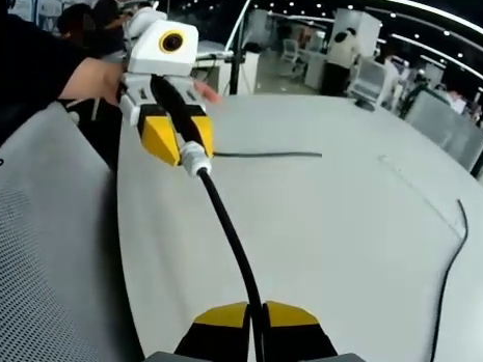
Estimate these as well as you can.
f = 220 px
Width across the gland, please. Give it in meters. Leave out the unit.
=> 0.021
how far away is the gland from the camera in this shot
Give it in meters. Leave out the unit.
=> 0.155
